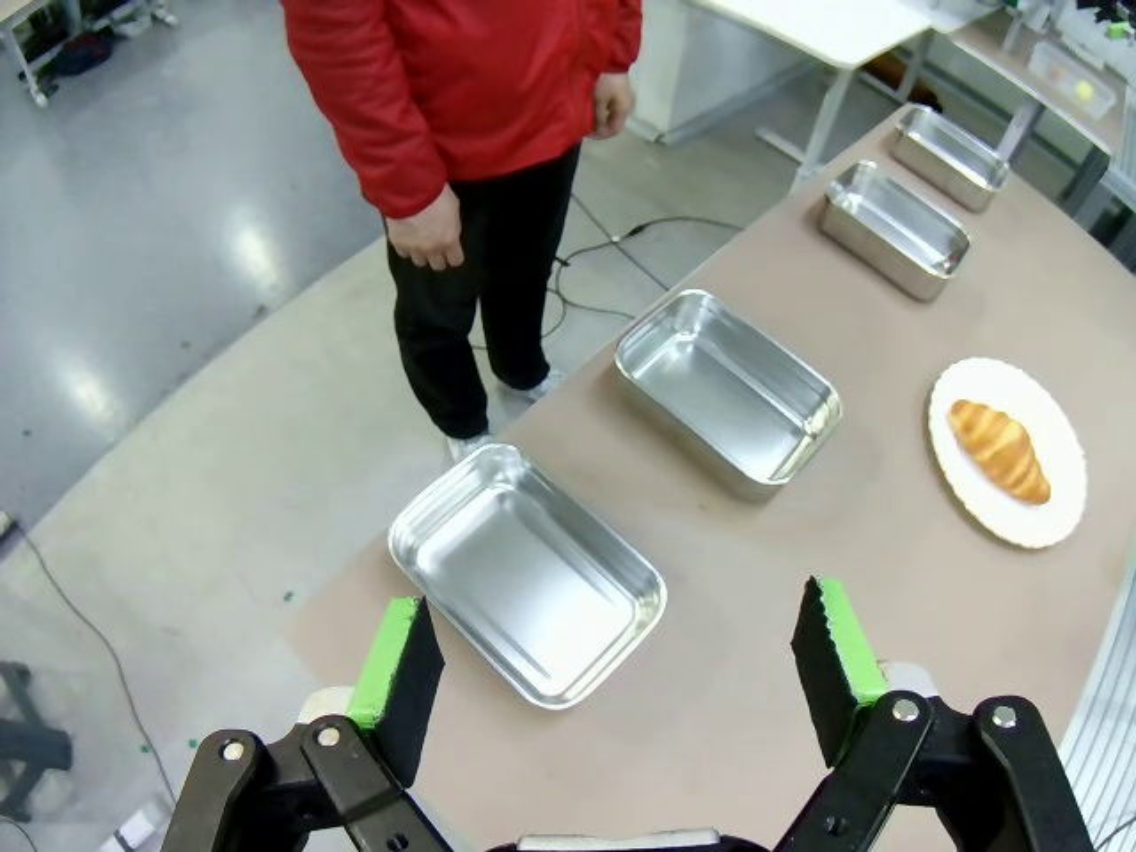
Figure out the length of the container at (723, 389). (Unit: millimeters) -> 190
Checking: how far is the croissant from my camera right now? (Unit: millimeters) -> 540
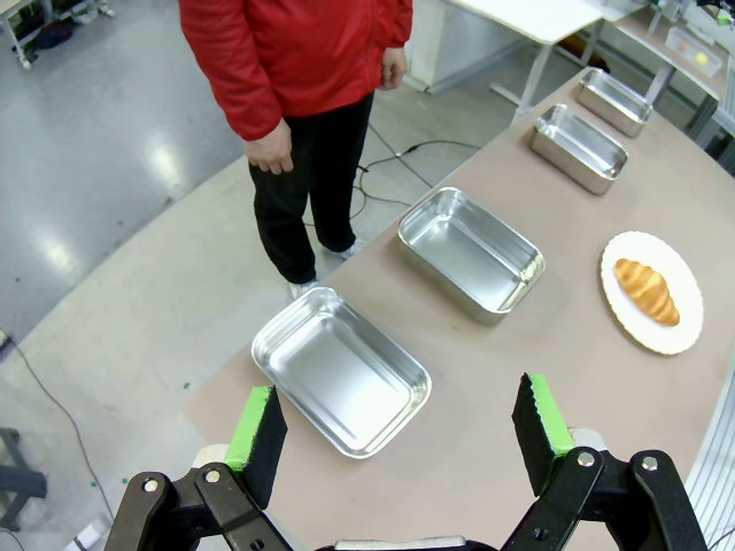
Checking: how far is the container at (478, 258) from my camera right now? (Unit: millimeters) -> 584
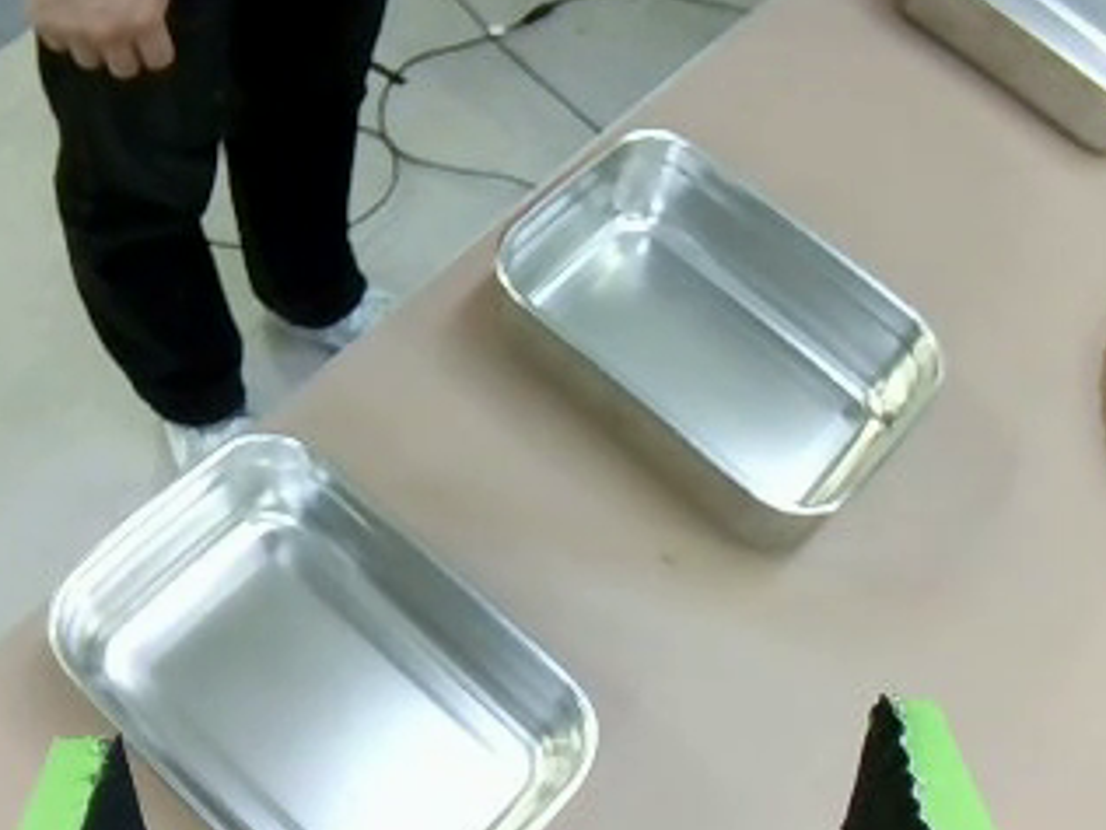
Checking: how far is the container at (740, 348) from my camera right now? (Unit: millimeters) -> 584
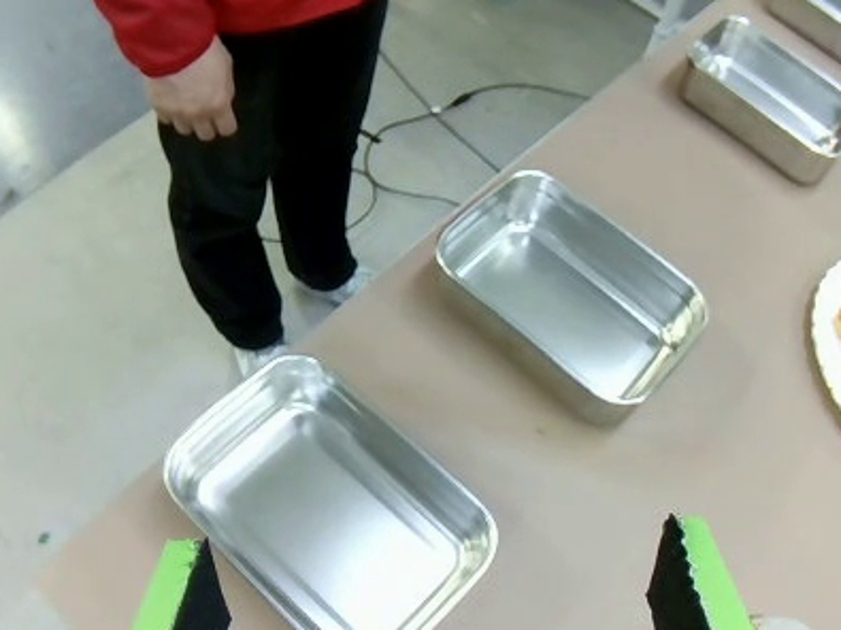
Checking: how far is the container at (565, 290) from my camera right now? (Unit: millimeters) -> 589
